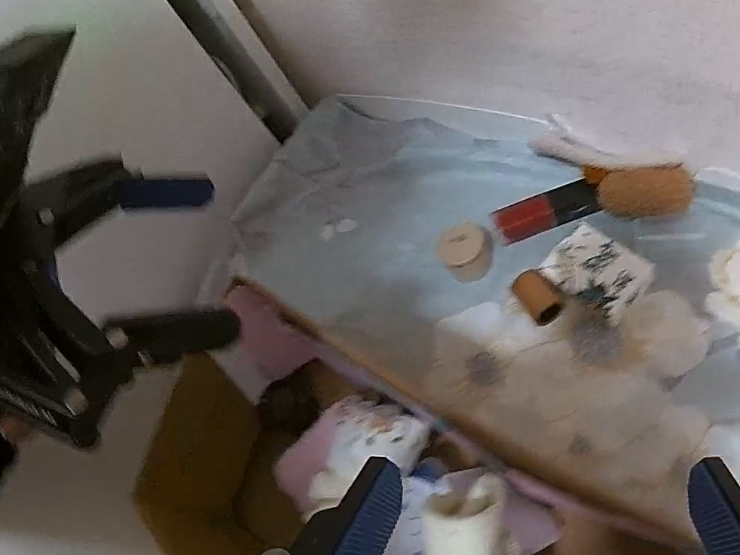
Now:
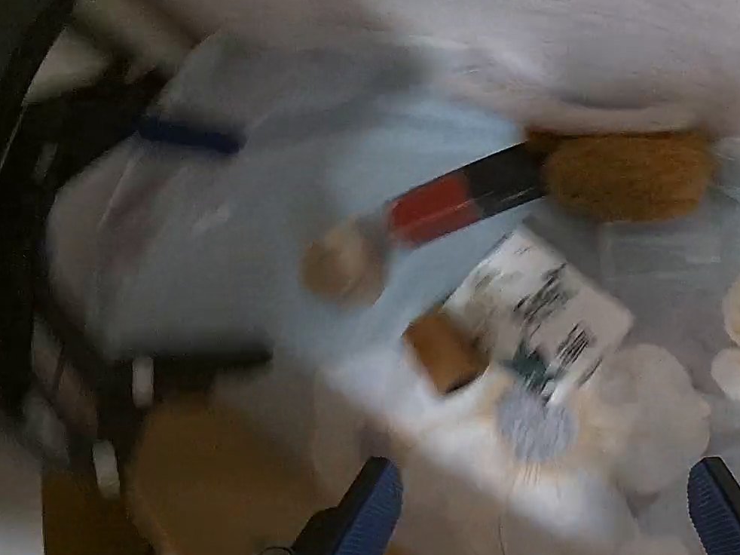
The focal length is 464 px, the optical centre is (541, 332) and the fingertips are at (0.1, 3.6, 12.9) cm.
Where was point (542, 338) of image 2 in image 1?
[603, 278]
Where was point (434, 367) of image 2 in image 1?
[531, 304]
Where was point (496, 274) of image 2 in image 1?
[572, 246]
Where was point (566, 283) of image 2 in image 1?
[614, 249]
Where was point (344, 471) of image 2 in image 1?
[455, 389]
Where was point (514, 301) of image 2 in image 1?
[584, 260]
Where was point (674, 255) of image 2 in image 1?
[677, 237]
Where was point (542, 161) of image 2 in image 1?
[596, 188]
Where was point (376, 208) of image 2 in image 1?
[484, 217]
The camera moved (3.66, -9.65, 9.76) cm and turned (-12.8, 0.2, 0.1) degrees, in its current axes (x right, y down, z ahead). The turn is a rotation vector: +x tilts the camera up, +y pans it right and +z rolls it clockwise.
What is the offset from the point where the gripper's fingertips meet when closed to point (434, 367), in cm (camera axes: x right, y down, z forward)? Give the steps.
Same point in image 1: (531, 304)
Lens distortion: small
With the camera's turn undone = (531, 304) rotated by (12.8, -0.2, -0.1) degrees = (529, 197)
Parallax in y = 197 − 367 = -170 px
Pixels from centre = 197 − 332 = -135 px
Depth = (focal length × move down − pixels from centre × move ahead) / parallax = (464 × (-9.65) − (-135) × 9.76) / (-170) = (-4477.6 − (-1317.6)) / (-170) = -3160 / (-170) = 18.6 cm
Right of the camera = (x − centre x) × depth / focal length = (434 − 541) × 18.6 / 464 = -4.3 cm
Down from the camera = (y − centre y) × depth / focal length = (367 − 332) × 18.6 / 464 = 1.4 cm
From the fingertips = (right, down, depth) − fingertips = (-4.3, 1.4, 18.6) − (0.1, 3.6, 12.9) = (-4.4, -2.2, 5.7) cm
Is that point where the fingertips would close? no
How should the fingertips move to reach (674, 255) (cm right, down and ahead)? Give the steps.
Same point in image 1: (677, 237)
Lens distortion: small
With the camera's turn undone = (677, 237) rotated by (12.8, -0.2, -0.1) degrees = (685, 122)
Parallax in y = 122 − 255 = -133 px
Pixels from centre = 122 − 332 = -210 px
Depth = (focal length × move down − pixels from centre × move ahead) / parallax = (464 × (-9.65) − (-210) × 9.76) / (-133) = (-4477.6 − (-2049.6)) / (-133) = -2428 / (-133) = 18.3 cm
Right of the camera ≈ 5.5 cm
Down from the camera ≈ -3.1 cm
From the fingertips = (right, down, depth) − fingertips = (5.5, -3.1, 18.3) − (0.1, 3.6, 12.9) = (5.4, -6.7, 5.4) cm
Is that point where the fingertips would close? no
